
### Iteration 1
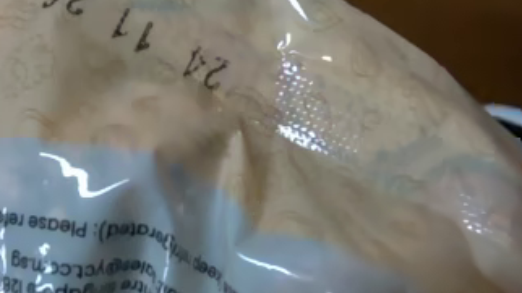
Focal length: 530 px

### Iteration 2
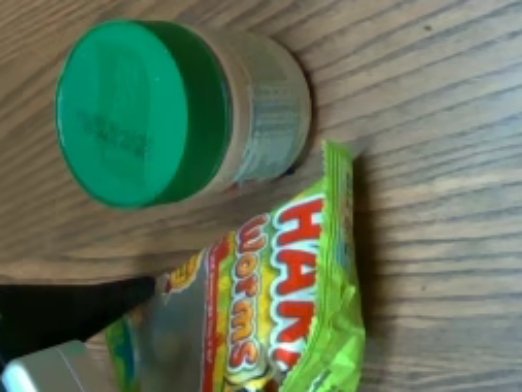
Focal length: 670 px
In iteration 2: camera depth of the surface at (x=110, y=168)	23.5 cm
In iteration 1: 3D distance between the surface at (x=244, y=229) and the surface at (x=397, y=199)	2.6 cm
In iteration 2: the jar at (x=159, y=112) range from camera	21.8 cm
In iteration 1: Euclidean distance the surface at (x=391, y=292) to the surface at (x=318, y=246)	1.1 cm
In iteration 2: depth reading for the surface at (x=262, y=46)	26.4 cm
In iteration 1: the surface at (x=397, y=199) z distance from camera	8.2 cm
